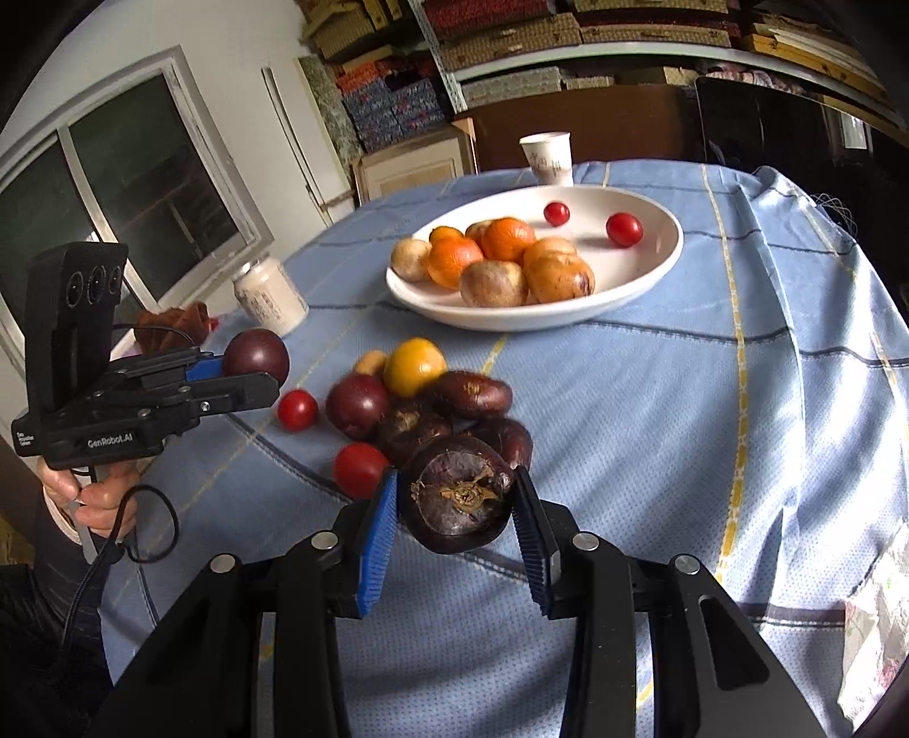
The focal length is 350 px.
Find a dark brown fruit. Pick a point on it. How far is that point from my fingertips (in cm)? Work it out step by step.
Where the fingertips would meet: at (459, 483), depth: about 12.9 cm
Dark brown fruit: at (455, 482), depth: about 10.9 cm
Ahead = object depth - fingertip depth = 10.9 - 12.9 = -2.0 cm
Right of the fingertips: about -0.1 cm
Down from the fingertips: about -0.6 cm
Distance = sqrt(ahead^2 + right^2 + down^2) = sqrt((-2.0)^2 + (-0.1)^2 + (-0.6)^2) = 2.1 cm
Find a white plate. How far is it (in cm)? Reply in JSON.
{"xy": [626, 272], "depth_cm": 23.7}
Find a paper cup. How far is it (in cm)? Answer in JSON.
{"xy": [547, 152], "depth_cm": 38.2}
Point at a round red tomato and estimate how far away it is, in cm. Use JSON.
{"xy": [361, 465], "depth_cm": 16.4}
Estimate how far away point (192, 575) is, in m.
0.161
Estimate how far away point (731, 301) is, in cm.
18.8
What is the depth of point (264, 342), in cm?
15.9
